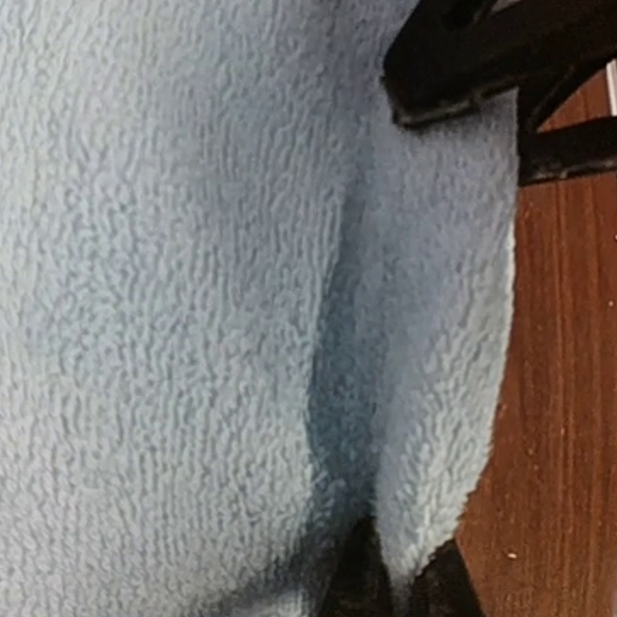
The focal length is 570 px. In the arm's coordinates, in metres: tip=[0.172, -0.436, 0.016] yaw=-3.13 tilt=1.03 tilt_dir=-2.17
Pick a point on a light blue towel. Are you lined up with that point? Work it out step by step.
Light blue towel: pixel (174, 310)
Where the gripper would land if it went straight down: (389, 544)
Offset right in the picture ≈ -0.045 m
Offset up in the picture ≈ 0.036 m
Picture right, in the arm's axes = (cos(yaw), sin(yaw)) = (cos(-3.13), sin(-3.13)) = (-1.000, -0.012)
Picture up, in the arm's axes = (-sin(yaw), cos(yaw)) = (0.012, -1.000)
Move = offset right · picture right + offset up · picture up = -0.045 · (-1.000, -0.012) + 0.036 · (0.012, -1.000) = (0.045, -0.035) m
Target = tip + move = (0.172, -0.436) + (0.045, -0.035) = (0.217, -0.471) m
Distance to move = √(0.045² + (-0.035)²) = 0.057 m
Lined up (within 0.02 m)? 0.057 ≥ 0.02, so no
